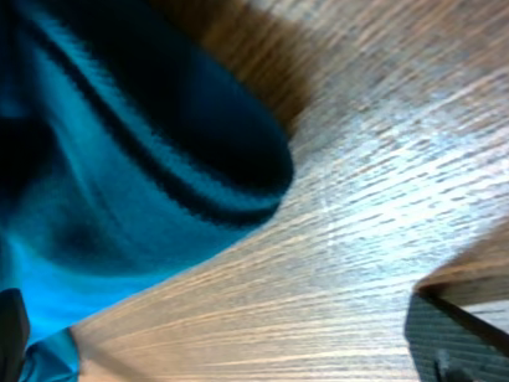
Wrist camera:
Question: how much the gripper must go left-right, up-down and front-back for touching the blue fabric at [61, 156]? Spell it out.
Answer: left three centimetres / up four centimetres / forward zero centimetres

